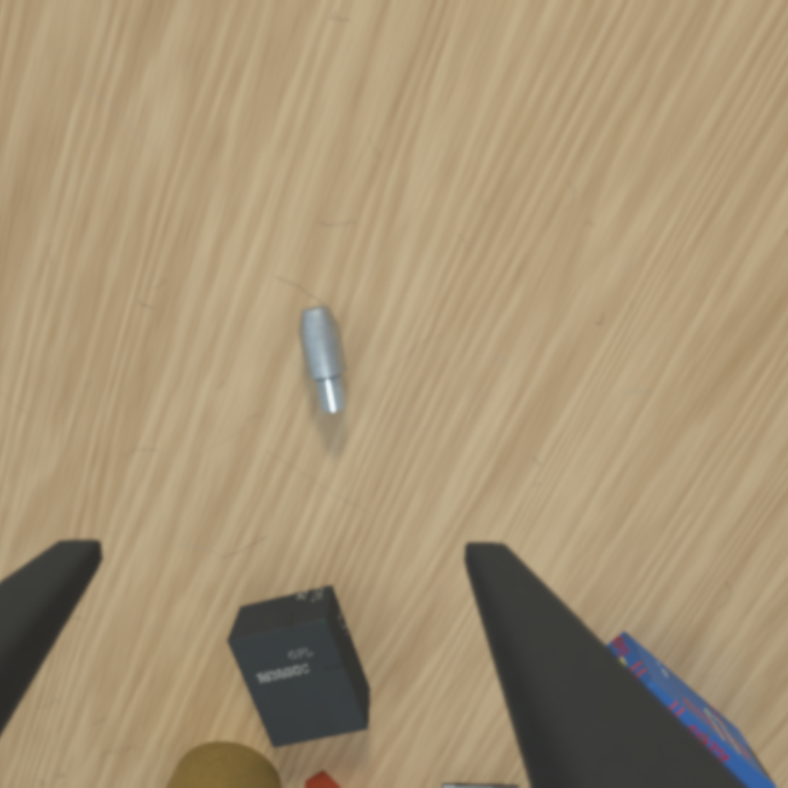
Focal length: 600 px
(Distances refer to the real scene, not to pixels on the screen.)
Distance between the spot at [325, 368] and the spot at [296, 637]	101 millimetres
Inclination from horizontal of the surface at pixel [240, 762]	83°
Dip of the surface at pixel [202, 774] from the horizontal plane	83°
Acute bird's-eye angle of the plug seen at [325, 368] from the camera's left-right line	81°
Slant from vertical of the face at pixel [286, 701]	90°
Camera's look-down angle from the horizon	74°
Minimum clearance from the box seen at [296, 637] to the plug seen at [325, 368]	74 millimetres
